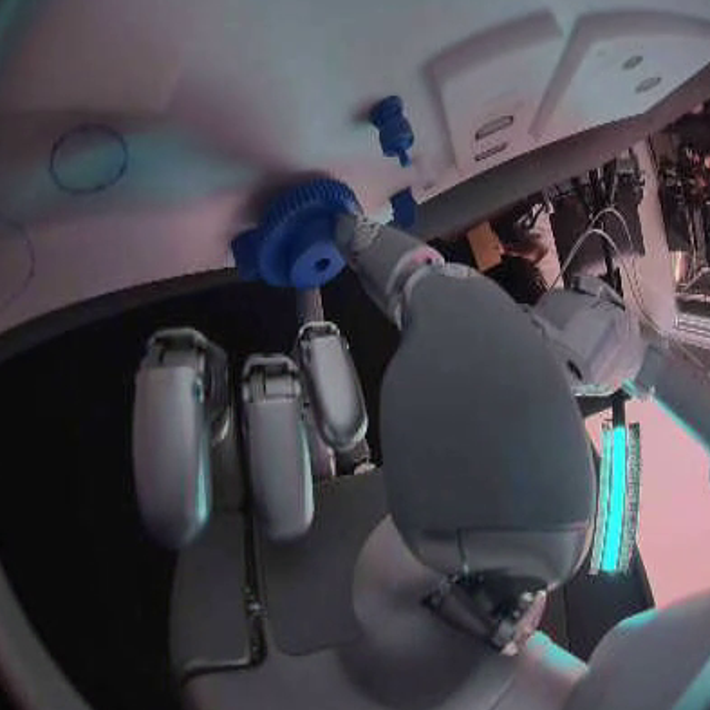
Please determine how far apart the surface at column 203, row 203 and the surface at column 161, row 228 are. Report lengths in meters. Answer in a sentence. The estimated distance from the surface at column 161, row 228 to the surface at column 203, row 203 is 0.021 m.
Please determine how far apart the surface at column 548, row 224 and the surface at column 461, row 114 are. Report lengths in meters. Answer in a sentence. The estimated distance from the surface at column 461, row 114 to the surface at column 548, row 224 is 1.564 m.
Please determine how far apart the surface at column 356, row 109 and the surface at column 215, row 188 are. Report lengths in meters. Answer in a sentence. The estimated distance from the surface at column 215, row 188 to the surface at column 356, row 109 is 0.061 m.
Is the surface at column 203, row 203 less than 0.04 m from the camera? no
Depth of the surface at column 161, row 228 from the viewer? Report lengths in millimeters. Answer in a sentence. From the lens, the surface at column 161, row 228 is about 82 mm away.
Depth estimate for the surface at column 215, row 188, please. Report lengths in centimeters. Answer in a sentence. Measured from the camera, the surface at column 215, row 188 is 8.1 cm away.
